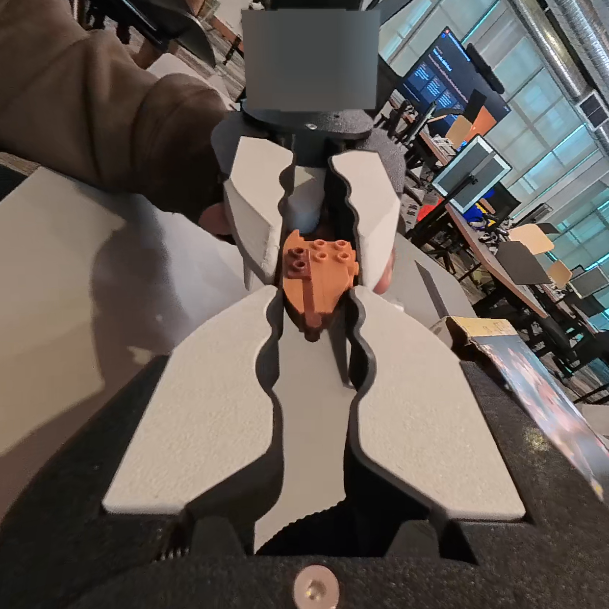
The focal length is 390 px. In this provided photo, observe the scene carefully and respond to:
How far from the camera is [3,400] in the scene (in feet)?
0.616

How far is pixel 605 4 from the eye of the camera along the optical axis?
13.026 ft

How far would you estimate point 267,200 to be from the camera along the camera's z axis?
0.525ft

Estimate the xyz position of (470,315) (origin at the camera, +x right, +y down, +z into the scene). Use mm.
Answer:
(368, 25, 855)

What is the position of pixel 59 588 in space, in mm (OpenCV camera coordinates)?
(-33, 38, 53)

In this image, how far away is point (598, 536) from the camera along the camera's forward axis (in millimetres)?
58

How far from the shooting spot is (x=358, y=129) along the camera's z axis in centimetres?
21.2

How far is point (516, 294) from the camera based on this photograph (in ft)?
8.673

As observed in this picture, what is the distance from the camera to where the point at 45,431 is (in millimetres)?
191

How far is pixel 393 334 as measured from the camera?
0.337 ft

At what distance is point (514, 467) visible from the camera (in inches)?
2.69

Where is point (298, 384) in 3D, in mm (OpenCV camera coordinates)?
(-4, 68, 331)
